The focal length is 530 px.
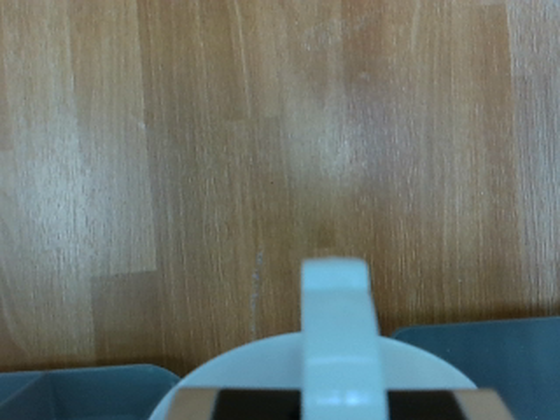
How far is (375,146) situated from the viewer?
0.216 metres

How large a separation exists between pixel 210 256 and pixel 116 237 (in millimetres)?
39

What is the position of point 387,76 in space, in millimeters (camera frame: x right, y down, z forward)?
(40, -53, 215)

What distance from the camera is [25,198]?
21.7cm

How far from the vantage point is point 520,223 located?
0.217 m

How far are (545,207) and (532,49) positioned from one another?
0.207 ft

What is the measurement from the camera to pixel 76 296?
0.218 m

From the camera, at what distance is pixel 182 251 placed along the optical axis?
0.713 ft

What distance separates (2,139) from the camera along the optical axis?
216 millimetres

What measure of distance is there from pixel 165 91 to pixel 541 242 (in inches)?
6.41

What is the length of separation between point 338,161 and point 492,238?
2.73 inches

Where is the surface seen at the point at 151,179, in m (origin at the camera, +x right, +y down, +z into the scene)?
(-0.056, -0.012, 0.217)

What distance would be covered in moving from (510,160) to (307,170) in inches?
3.21

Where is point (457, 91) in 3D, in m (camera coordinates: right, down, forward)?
(0.067, -0.047, 0.215)

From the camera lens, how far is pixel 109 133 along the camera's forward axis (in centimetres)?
21.6

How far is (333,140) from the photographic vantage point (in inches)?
8.50

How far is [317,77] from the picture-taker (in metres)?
0.215

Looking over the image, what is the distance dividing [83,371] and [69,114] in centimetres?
10.1
